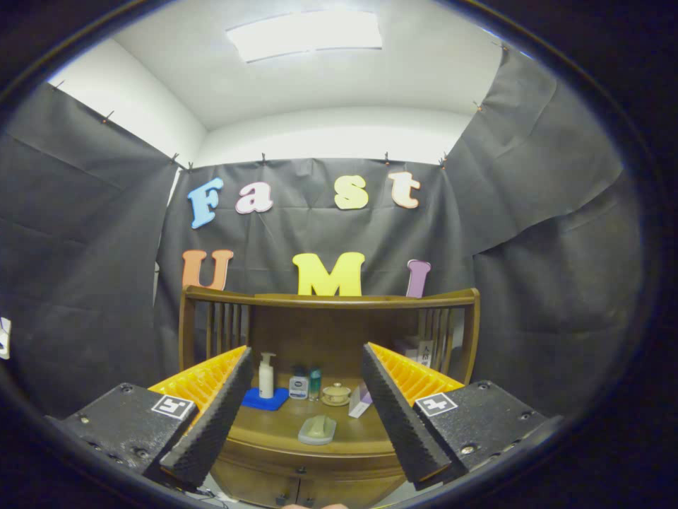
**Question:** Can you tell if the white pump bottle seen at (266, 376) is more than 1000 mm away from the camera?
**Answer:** No

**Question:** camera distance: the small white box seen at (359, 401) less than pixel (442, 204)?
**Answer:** Yes

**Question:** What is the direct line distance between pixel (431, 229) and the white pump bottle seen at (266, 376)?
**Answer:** distance from pixel (431, 229) to the white pump bottle seen at (266, 376) is roughly 1056 mm

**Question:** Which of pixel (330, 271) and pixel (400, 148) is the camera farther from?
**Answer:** Looking at pixel (330, 271) and pixel (400, 148), the one further back is pixel (400, 148).

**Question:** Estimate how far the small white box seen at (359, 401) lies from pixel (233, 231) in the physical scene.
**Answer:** Pixel (233, 231) and the small white box seen at (359, 401) sit about 1090 mm from each other.

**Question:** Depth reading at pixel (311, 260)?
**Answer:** In camera coordinates, pixel (311, 260) has a depth of 1099 mm.

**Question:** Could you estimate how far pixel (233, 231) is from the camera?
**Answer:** The camera sees pixel (233, 231) at a depth of 1135 mm.

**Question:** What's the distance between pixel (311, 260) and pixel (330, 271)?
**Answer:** A string stretched from pixel (311, 260) to pixel (330, 271) would measure 113 mm.

